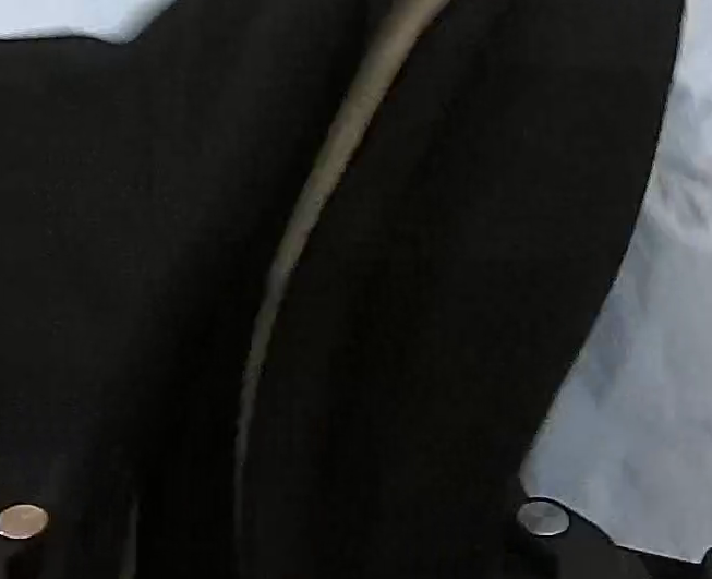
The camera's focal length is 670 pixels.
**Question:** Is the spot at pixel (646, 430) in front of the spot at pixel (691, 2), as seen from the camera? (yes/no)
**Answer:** Yes

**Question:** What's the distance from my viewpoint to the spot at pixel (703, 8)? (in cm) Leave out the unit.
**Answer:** 15.2

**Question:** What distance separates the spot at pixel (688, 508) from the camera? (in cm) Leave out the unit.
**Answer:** 11.8

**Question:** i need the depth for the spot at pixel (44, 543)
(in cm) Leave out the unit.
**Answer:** 7.6

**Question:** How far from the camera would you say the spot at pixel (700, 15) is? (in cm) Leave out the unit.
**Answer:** 15.2

